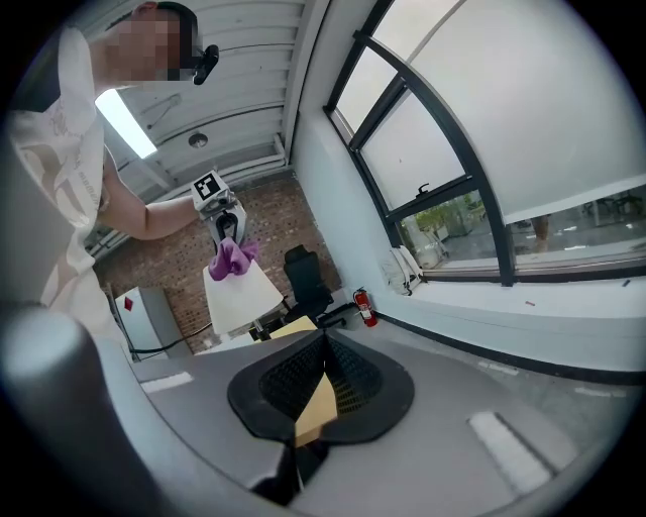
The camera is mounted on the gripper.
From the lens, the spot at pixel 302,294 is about 191.5 cm away.
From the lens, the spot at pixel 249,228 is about 211.4 cm away.
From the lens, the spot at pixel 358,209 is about 138.4 cm away.
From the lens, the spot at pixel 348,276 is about 209.5 cm away.
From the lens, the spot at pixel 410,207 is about 113.9 cm away.
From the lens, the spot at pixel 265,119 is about 155.5 cm away.
